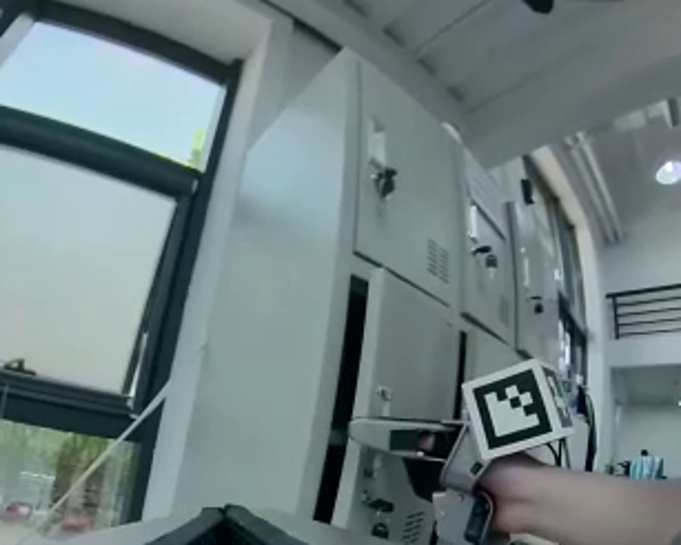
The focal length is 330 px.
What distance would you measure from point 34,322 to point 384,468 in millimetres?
1045

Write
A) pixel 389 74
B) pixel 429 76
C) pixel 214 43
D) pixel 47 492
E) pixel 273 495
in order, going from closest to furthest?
1. pixel 273 495
2. pixel 47 492
3. pixel 214 43
4. pixel 389 74
5. pixel 429 76

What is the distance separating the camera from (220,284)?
74.1 cm

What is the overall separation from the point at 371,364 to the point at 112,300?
0.911 metres

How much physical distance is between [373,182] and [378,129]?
12.1 cm

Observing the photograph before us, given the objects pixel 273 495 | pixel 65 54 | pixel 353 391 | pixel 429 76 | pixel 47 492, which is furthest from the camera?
pixel 429 76

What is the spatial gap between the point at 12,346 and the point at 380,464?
3.501 ft

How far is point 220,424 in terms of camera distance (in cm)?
52.2

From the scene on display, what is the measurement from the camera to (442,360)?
565 mm

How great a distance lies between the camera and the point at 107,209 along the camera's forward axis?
3.109 ft

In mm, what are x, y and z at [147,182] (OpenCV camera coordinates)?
(-622, -334, 1015)

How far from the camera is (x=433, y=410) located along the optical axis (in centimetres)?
51.9

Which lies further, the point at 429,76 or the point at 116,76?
the point at 429,76

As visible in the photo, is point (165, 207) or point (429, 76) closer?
point (165, 207)

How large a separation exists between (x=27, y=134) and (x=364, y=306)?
110.7 centimetres

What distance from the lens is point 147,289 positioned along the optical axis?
996 mm

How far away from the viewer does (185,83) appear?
4.171 feet

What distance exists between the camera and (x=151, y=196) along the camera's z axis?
1.058 meters

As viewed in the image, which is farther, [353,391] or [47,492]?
[47,492]

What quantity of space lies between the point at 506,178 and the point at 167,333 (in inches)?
100.50

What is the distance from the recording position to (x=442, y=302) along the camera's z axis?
0.611 m

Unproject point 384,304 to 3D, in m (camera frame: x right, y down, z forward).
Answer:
(0.059, 0.041, 0.460)

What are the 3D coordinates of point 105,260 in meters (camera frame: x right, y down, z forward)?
(-0.744, -0.070, 0.916)
